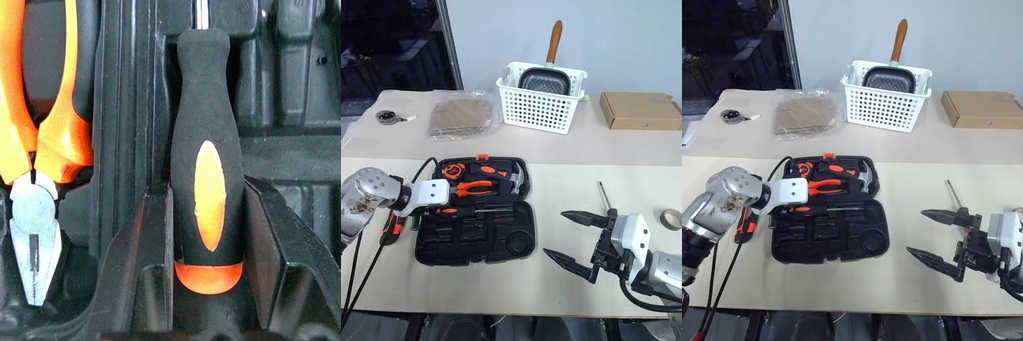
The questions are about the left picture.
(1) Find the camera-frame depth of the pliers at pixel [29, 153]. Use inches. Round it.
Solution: about 4 inches
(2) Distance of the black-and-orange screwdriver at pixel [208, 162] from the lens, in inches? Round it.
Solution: about 3 inches
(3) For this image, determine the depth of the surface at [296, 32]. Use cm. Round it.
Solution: about 9 centimeters
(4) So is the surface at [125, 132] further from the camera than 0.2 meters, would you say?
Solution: no
